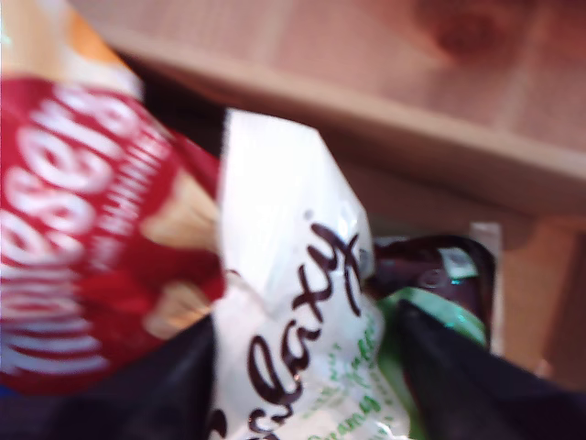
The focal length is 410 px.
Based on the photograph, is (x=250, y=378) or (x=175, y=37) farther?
(x=175, y=37)

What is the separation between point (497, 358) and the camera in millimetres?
92

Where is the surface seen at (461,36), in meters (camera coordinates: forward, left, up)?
(0.166, -0.064, 0.075)

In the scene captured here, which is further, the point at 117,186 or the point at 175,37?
the point at 175,37

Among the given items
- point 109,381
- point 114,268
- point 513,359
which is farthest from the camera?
point 513,359

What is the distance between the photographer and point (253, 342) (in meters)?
0.10

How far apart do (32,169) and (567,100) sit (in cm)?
18.2

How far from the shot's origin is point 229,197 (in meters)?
0.10

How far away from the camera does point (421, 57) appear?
0.547 feet

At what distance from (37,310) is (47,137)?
0.157ft

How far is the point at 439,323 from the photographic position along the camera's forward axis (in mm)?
114

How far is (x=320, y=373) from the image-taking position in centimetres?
10.1

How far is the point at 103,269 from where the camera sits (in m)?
0.11

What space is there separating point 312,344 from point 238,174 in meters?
0.04

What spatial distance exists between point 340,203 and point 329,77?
84 millimetres

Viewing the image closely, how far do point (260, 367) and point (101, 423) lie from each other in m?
0.04

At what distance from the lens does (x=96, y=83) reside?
0.316ft

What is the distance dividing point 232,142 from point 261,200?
16 mm

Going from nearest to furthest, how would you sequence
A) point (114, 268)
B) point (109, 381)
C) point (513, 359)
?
point (109, 381) → point (114, 268) → point (513, 359)

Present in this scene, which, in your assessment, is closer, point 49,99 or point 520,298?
point 49,99

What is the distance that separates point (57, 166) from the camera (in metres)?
0.09

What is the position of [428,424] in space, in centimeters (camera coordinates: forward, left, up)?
(10.8, -3.4, -5.2)

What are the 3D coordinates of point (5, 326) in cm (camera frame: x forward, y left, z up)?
(11.0, 7.8, -2.7)
